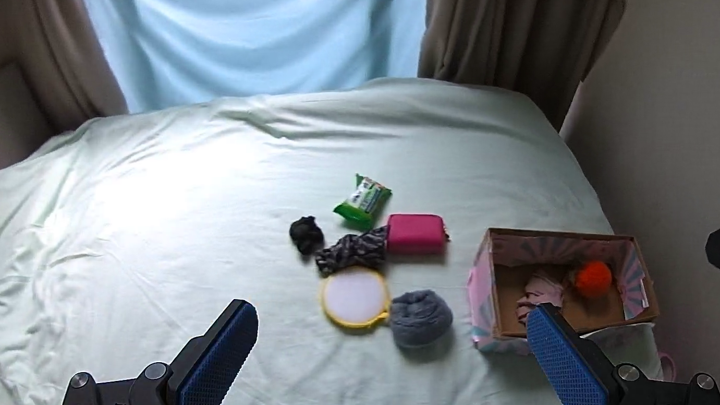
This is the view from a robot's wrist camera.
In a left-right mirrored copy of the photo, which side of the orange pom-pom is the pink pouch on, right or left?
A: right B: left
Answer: A
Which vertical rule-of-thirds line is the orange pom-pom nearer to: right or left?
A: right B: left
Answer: A
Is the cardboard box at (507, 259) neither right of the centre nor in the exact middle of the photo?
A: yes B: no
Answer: B
